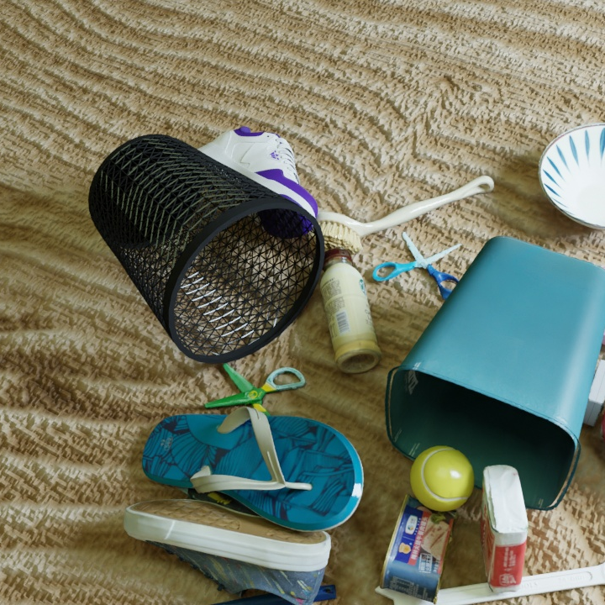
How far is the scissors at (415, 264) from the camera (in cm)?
100.8
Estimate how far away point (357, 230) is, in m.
1.006
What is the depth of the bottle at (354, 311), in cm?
95.8
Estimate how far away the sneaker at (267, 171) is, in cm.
106.0
